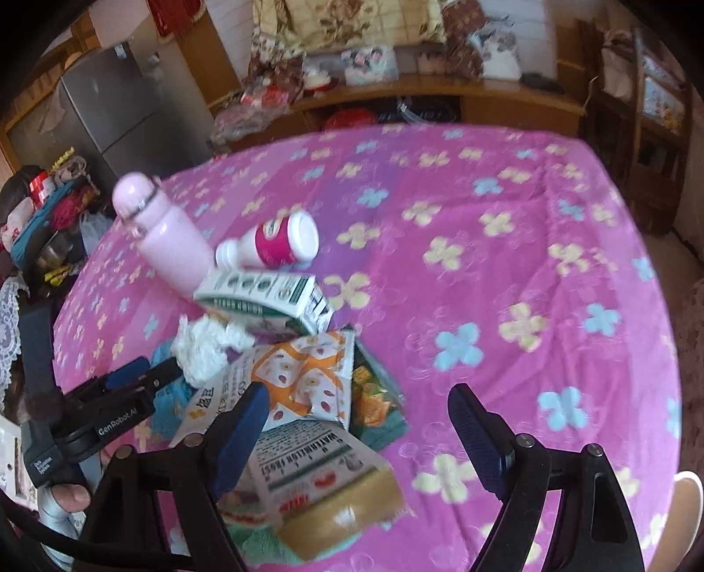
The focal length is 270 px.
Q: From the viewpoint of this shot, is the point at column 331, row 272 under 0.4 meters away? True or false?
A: True
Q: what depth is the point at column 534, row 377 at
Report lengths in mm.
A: 158
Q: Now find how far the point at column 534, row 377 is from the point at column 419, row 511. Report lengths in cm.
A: 11.9
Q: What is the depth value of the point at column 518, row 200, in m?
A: 0.253
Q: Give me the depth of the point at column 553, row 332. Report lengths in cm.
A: 17.0
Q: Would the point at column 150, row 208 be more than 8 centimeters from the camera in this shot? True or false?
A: True
